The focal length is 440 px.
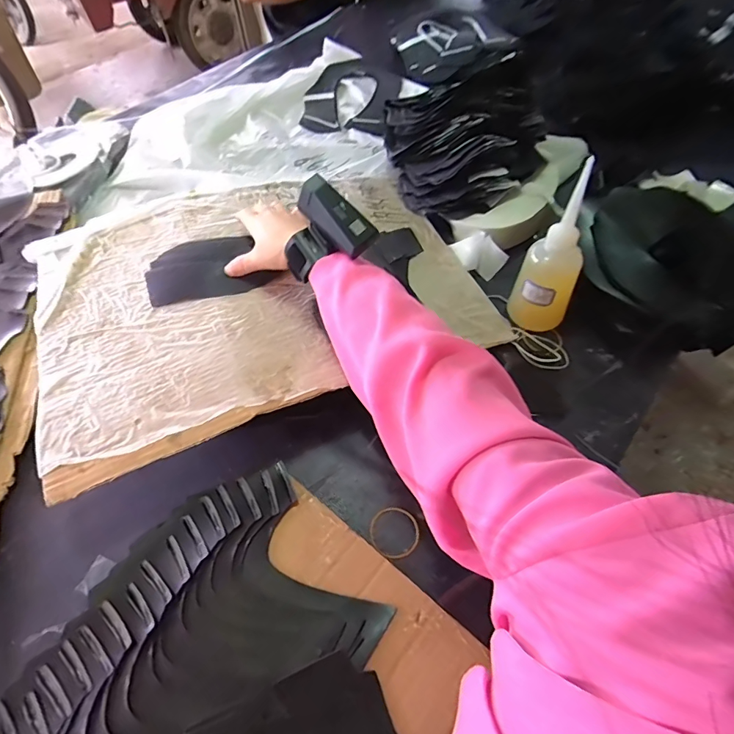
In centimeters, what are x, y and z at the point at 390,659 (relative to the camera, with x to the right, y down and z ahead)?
(1.8, 22.5, 33.7)

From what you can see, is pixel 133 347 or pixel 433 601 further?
pixel 133 347

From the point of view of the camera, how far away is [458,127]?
56.6cm

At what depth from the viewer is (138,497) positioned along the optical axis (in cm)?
42.1

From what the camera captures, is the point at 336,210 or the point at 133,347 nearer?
the point at 336,210

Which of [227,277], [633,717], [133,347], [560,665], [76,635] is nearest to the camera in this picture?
[633,717]

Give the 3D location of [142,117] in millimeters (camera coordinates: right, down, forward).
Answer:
(-398, -442, 777)

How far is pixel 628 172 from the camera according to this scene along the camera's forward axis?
26.64 inches

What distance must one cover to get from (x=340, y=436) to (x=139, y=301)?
25.5 cm

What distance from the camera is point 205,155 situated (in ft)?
2.345

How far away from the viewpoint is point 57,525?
408mm

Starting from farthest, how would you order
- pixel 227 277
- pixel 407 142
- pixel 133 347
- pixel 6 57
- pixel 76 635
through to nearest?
pixel 6 57 > pixel 407 142 > pixel 227 277 > pixel 133 347 > pixel 76 635

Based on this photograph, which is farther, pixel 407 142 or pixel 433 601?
pixel 407 142

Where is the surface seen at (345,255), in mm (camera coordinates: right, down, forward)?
(-19, -96, 377)

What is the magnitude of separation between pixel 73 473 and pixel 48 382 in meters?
0.107

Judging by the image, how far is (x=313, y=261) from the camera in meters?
0.393

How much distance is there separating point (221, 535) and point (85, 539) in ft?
0.428

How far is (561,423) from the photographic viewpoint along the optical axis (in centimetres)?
44.9

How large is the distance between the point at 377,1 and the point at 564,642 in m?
1.415

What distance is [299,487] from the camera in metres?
0.412

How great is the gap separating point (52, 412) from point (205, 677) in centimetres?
26.0

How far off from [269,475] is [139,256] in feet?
0.960

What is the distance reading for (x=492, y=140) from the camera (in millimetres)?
565
